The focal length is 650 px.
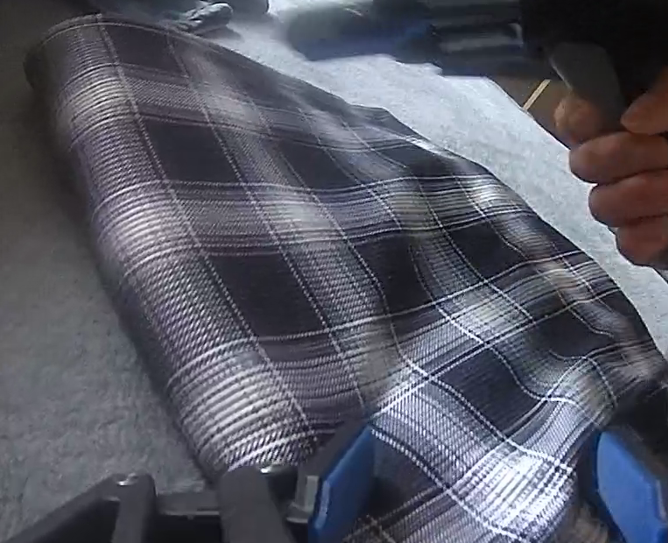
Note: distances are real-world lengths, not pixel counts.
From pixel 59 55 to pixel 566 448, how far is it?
0.226 m

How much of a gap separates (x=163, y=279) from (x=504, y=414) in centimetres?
11.4

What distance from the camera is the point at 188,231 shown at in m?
0.188

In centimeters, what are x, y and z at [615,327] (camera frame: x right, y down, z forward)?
(13.3, 2.7, 29.2)

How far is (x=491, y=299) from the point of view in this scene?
0.850 ft

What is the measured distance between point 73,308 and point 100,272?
0.060ft

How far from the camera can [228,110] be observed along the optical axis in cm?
23.9

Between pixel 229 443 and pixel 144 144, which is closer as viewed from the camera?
pixel 229 443

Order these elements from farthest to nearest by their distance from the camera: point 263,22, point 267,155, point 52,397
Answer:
point 263,22, point 267,155, point 52,397

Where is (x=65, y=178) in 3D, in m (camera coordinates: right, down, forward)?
(-0.096, -0.032, 0.215)

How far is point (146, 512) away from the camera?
3.39 inches

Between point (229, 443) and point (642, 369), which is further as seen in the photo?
point (642, 369)

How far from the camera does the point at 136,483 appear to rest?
0.307ft

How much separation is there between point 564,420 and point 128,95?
0.186 metres

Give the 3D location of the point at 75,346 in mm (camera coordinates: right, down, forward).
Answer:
(-70, 19, 164)

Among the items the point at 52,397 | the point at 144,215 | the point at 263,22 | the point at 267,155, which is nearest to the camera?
the point at 52,397

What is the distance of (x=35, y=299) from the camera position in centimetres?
16.8

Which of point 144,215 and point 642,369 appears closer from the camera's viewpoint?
point 144,215

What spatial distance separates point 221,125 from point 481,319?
4.72 inches

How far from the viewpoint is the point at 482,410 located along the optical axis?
0.652 feet

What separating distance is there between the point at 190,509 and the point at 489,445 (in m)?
0.117

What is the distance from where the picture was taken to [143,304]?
6.91 inches

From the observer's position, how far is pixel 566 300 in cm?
28.8
